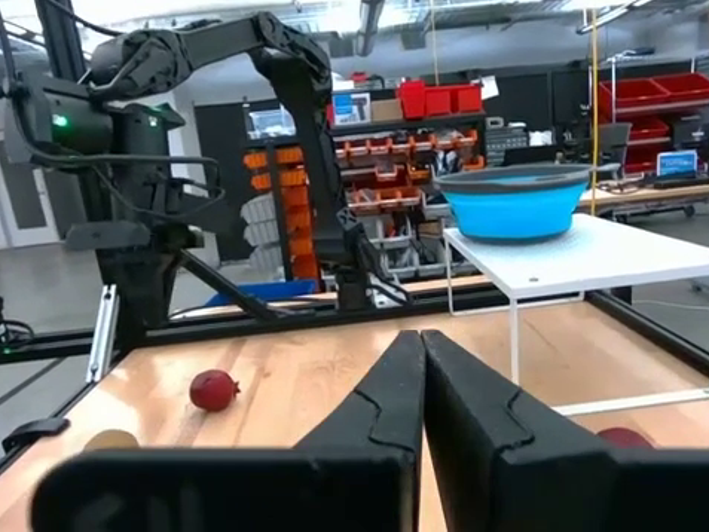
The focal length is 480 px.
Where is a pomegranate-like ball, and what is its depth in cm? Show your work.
Pixel: (213, 390)
Opposite edges: (196, 407), (228, 374)
Span in pixels = √((228 − 196)² + (407 − 374)²) = 46 px
True span ≈ 4.8 cm
Depth = focal length × true span ÷ span in pixels = 480 × 4.8 ÷ 46 = 50.1 cm
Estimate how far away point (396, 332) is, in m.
0.713
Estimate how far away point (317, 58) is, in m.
0.640
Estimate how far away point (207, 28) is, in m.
0.515
